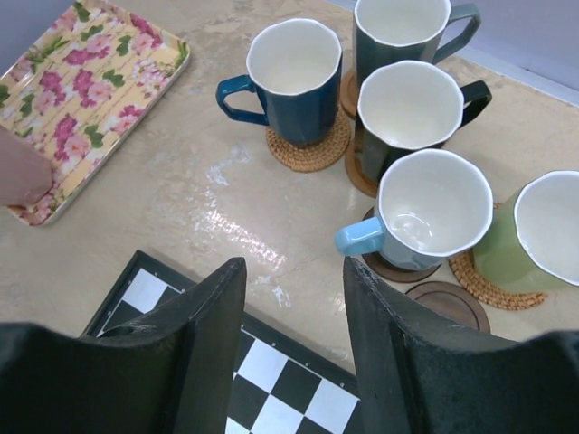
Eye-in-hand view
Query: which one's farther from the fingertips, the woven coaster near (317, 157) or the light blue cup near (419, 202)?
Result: The woven coaster
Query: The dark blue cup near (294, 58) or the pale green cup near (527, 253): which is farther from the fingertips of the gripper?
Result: The dark blue cup
